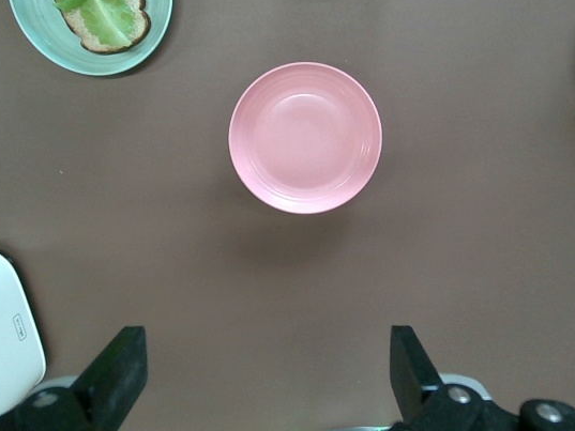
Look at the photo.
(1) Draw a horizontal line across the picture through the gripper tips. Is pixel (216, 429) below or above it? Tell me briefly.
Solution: Pixel (216, 429) appears below the gripper tips in the picture.
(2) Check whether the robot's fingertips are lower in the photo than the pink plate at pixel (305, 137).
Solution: Yes.
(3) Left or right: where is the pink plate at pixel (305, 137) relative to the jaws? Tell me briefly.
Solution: Right, judging by the image.
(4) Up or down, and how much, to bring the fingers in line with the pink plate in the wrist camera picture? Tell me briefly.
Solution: Looks like 83 millimetres up.
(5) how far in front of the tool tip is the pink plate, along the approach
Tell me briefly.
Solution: Roughly 402 millimetres ahead of the tips.
